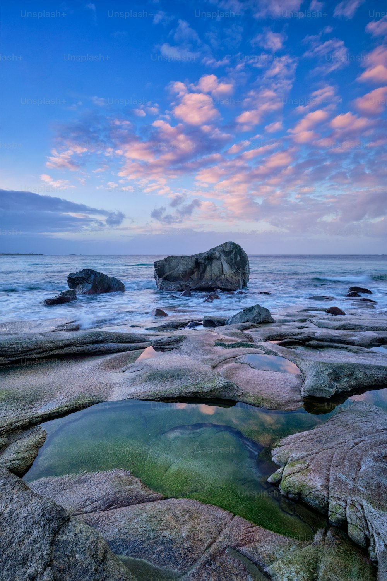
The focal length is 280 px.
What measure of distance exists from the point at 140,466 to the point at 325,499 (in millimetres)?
1603

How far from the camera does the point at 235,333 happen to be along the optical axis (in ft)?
24.0

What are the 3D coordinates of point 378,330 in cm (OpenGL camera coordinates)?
(505, -111, -760)

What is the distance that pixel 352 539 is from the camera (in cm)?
184

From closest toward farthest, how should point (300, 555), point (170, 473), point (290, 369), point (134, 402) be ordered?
point (300, 555) < point (170, 473) < point (134, 402) < point (290, 369)

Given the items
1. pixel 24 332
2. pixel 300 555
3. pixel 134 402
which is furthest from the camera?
pixel 24 332

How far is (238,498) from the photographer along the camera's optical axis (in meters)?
2.27

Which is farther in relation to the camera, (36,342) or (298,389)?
(36,342)

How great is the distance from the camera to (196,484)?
242 cm

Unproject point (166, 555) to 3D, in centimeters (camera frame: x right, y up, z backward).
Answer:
(-17, -172, -180)

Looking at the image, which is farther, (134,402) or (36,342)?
(36,342)

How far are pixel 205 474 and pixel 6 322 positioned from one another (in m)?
9.60

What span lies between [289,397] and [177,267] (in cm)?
1610

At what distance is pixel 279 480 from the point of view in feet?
7.86

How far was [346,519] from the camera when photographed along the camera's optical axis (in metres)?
1.96

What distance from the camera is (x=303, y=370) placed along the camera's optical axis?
178 inches

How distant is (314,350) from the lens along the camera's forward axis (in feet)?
20.3

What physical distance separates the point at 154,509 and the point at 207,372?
235cm

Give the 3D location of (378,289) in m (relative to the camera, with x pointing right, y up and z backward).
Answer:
(13.31, 0.04, -20.03)

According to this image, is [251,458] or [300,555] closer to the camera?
[300,555]

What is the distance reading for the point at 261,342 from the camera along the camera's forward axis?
6.61 metres

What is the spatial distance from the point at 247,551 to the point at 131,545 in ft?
2.53

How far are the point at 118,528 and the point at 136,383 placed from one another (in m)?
2.32
